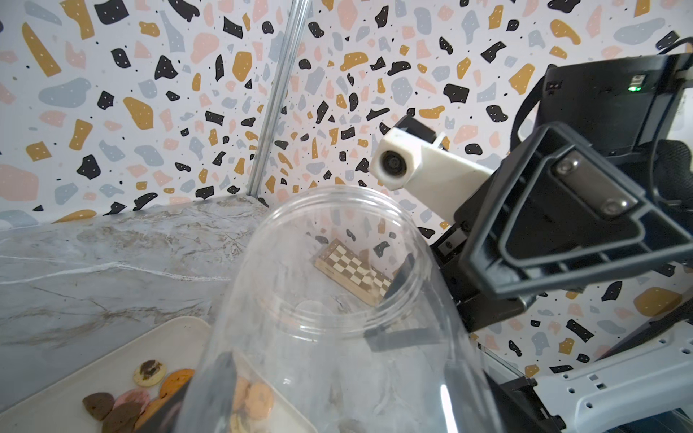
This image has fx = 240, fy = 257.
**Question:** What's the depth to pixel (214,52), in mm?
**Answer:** Roughly 515 mm.

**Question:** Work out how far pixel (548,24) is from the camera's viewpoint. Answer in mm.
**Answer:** 478 mm, roughly.

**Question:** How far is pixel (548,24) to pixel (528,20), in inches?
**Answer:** They're about 1.4 in apart.

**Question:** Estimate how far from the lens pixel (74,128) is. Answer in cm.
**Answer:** It's roughly 39.6 cm from the lens.

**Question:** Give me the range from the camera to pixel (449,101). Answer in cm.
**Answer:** About 56.7 cm from the camera.

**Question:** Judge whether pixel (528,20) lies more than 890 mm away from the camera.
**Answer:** Nope

